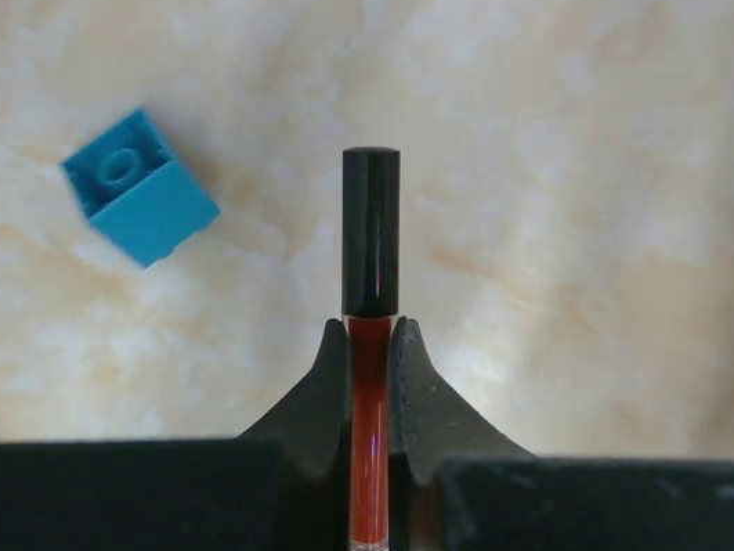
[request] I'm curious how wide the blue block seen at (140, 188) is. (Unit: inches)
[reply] 1.3
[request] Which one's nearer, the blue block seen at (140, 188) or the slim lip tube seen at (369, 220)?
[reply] slim lip tube
